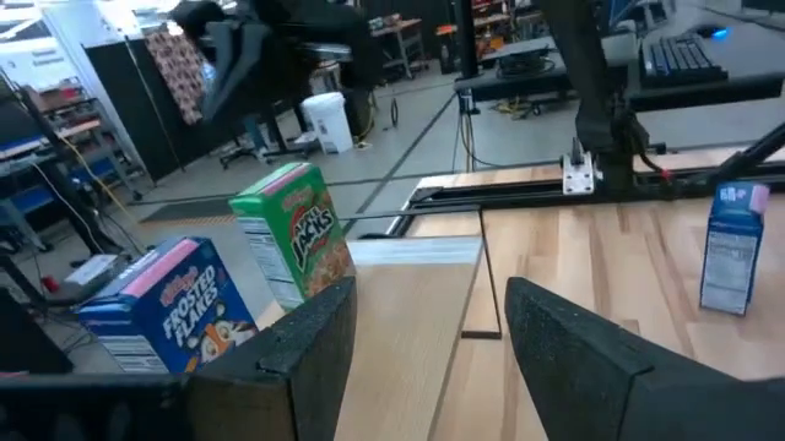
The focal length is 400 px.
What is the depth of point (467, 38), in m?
1.114
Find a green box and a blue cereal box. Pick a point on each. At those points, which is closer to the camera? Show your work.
Green box: at (285, 210), depth ≈ 32.7 cm
Blue cereal box: at (167, 317), depth ≈ 23.3 cm
Depths: 23.3 < 32.7
Closer: blue cereal box
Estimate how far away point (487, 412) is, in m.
0.397
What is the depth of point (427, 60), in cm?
591.1
